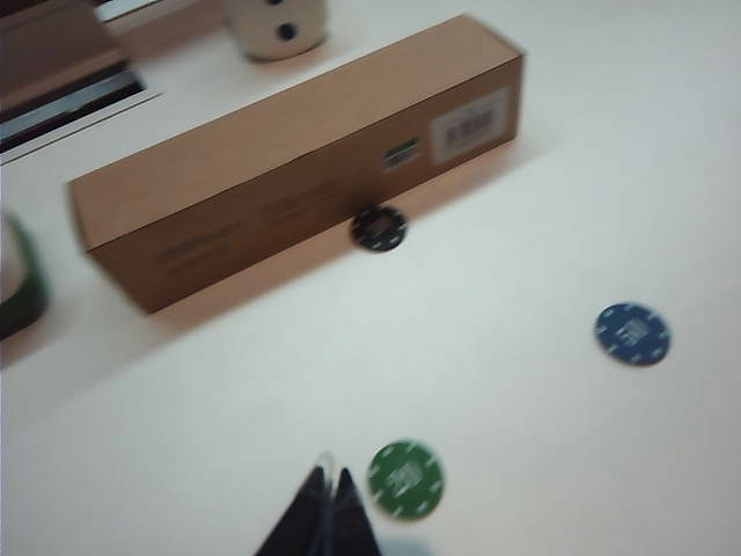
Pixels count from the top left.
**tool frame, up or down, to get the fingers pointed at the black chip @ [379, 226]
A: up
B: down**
B

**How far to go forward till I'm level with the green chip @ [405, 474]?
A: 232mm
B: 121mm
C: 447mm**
B

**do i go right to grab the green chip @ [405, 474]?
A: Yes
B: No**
A

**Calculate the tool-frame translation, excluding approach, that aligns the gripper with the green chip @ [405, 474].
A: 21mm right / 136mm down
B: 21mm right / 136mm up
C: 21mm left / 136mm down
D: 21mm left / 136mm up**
A

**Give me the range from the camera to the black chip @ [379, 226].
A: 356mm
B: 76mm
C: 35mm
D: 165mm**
A

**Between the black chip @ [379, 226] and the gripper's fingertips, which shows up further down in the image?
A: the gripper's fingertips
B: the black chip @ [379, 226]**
A

